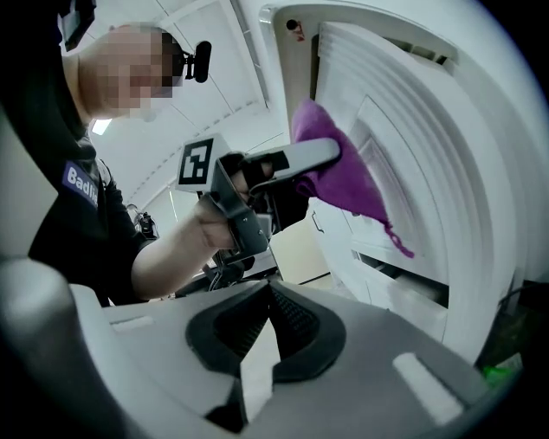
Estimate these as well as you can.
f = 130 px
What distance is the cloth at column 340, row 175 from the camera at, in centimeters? 11.7 centimeters
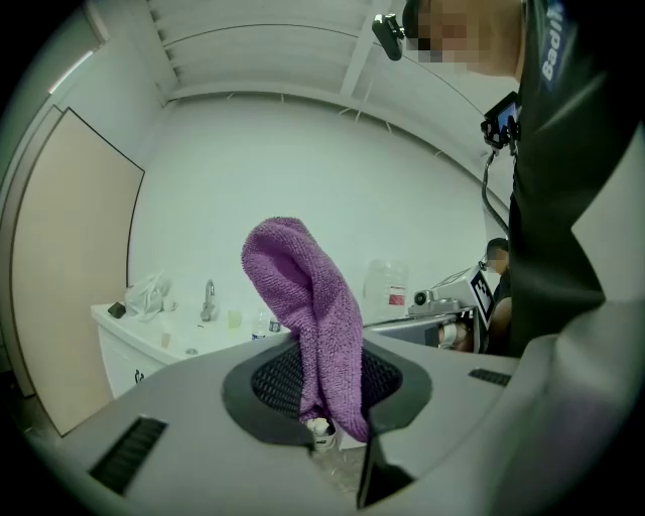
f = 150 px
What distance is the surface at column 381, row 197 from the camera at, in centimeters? 114.7 centimeters
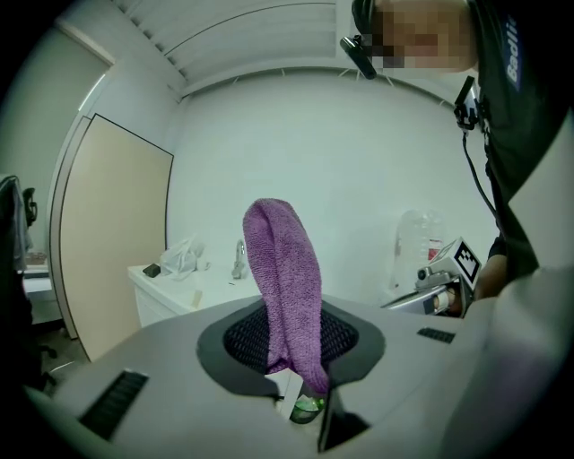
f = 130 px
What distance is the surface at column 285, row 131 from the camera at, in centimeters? 90.3 centimeters
